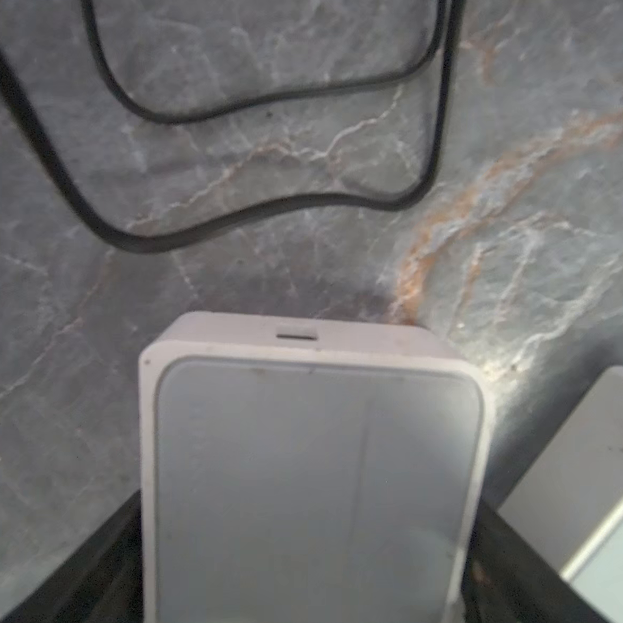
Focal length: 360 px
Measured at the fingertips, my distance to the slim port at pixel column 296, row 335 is 1.9 in.
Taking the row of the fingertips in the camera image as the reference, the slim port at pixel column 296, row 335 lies above it.
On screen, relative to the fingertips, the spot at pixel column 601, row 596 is lower.
